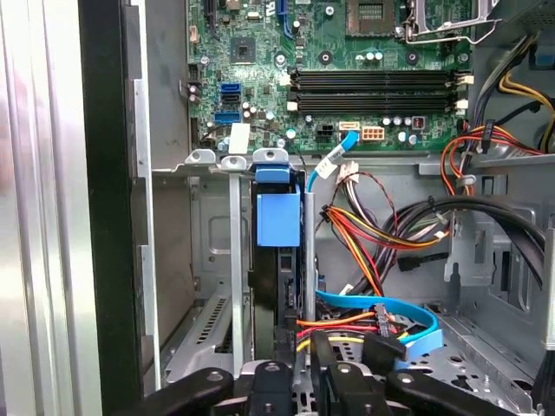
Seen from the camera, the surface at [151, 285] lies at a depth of 16.2 centimetres.
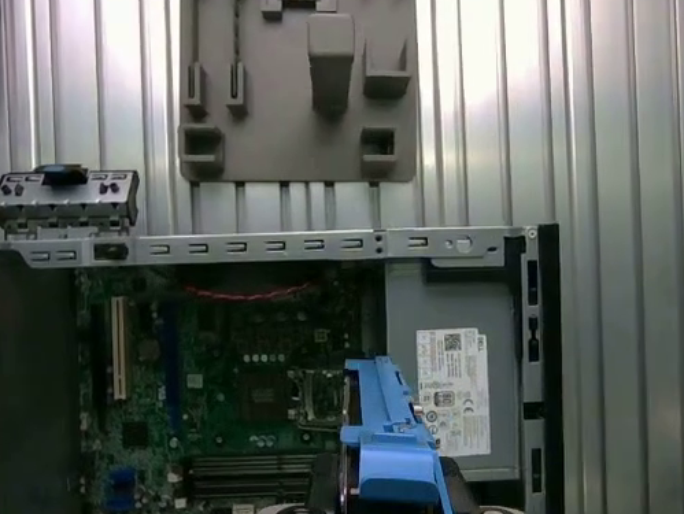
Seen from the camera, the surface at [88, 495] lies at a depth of 45.6 centimetres.
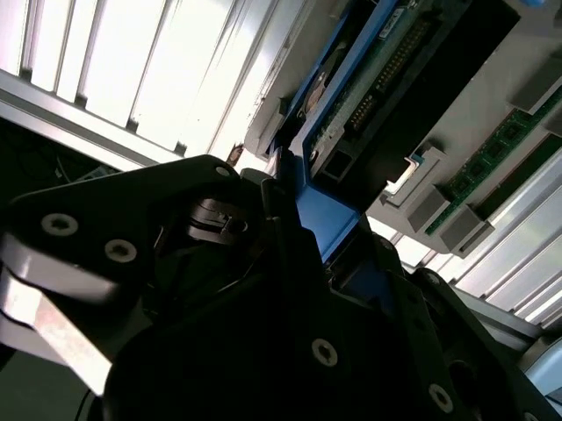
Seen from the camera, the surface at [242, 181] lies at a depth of 12.1 centimetres.
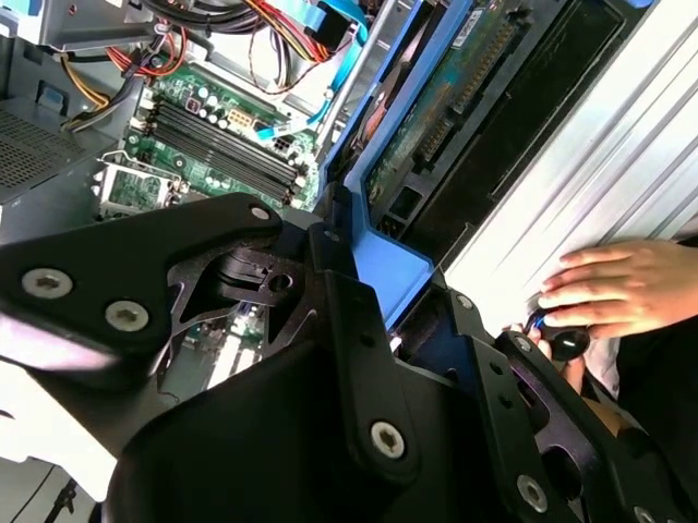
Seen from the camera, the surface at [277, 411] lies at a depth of 6.9 centimetres.
